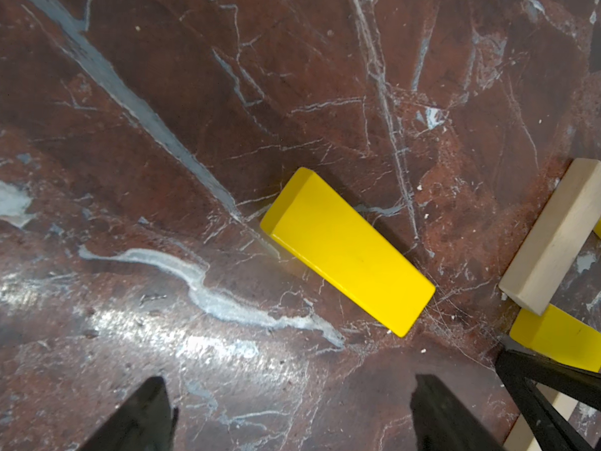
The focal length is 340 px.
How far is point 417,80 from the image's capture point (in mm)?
157

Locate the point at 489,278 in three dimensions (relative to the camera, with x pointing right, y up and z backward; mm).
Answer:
(114, -29, -212)

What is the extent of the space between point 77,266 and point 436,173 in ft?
0.54

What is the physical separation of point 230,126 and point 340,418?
0.512ft

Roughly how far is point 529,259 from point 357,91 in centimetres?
14.5

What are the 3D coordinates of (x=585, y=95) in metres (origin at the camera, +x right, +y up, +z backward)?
(0.171, 0.074, -0.204)

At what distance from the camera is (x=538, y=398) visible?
0.21 metres

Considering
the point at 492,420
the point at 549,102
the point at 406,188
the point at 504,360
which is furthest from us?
the point at 492,420

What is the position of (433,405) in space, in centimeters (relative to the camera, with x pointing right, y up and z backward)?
(3.2, -4.0, -8.6)

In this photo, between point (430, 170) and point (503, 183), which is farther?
point (503, 183)

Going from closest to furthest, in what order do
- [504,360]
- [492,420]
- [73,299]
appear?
[73,299]
[504,360]
[492,420]

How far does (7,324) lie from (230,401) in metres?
0.09

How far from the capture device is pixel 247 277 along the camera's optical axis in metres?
0.15

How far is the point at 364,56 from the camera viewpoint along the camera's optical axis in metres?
0.14

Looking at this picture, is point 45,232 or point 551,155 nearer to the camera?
point 45,232

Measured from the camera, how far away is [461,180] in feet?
0.60

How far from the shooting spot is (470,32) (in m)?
0.16

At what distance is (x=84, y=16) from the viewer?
10.4 centimetres

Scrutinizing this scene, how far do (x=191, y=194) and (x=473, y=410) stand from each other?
9.01 inches

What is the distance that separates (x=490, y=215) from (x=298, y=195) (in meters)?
0.13

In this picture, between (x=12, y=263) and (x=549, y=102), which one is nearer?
(x=12, y=263)

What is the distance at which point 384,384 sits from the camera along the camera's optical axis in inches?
7.85

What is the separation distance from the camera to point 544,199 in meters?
0.21
